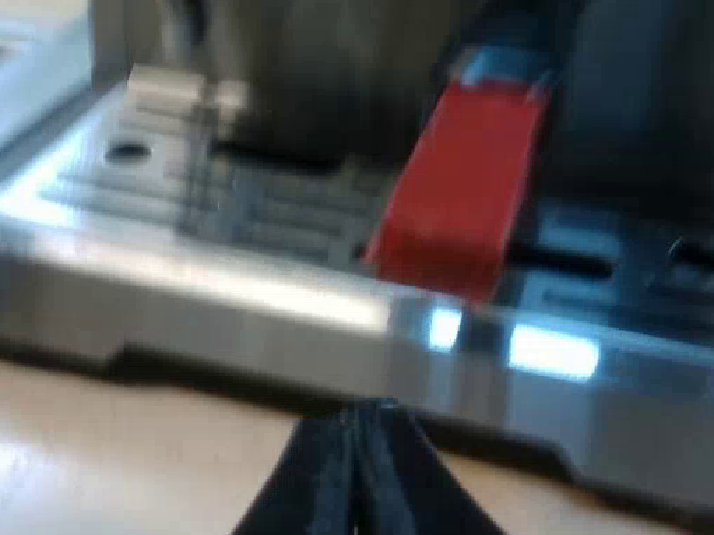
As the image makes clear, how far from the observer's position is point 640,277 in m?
0.294

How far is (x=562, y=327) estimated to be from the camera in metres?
0.271

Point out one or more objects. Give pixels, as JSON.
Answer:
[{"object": "red block", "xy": [457, 194]}]

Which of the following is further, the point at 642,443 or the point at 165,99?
the point at 165,99

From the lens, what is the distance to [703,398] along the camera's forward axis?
0.824 feet

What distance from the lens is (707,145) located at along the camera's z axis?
343mm

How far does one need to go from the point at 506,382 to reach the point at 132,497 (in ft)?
0.422

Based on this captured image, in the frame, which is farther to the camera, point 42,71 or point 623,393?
point 42,71

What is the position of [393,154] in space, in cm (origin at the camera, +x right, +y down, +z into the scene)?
(1.5, -4.8, 36.1)

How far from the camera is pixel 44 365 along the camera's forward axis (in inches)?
12.98

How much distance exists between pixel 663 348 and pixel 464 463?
0.079 m

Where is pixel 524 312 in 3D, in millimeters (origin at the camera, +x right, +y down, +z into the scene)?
(54, 14, 276)

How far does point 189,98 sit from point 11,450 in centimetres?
17.4

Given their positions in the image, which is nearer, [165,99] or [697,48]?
[697,48]

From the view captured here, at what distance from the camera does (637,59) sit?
33.3cm

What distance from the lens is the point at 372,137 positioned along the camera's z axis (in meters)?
0.372

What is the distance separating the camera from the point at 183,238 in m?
0.303

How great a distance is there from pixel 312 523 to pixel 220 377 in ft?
0.818
